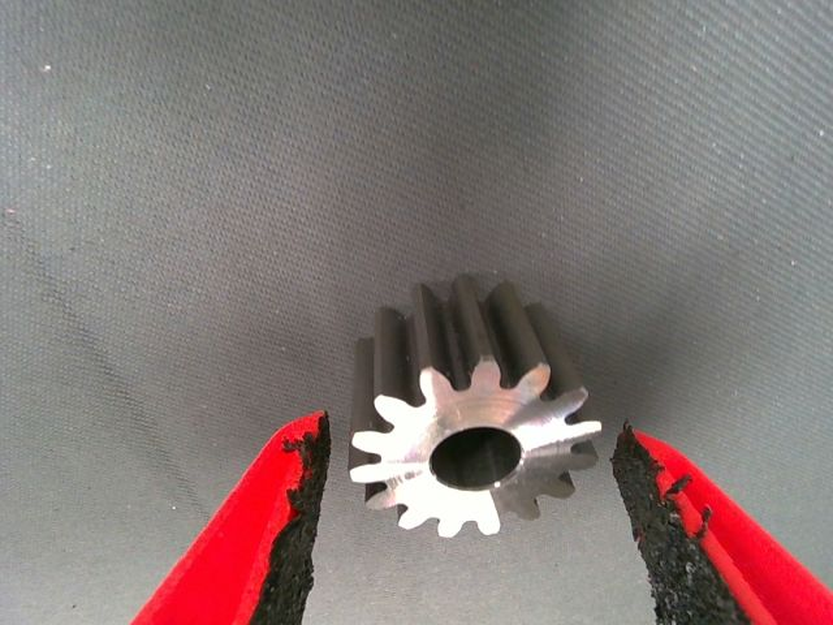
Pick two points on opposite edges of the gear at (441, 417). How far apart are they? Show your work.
Actual span ≈ 4.0 cm
Edge pixels: (350, 463), (566, 357)
Apparent span = √((566 - 350)² + (463 - 357)²) = 241 px
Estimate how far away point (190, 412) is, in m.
0.107
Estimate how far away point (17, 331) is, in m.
0.093
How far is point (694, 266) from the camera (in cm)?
9.7
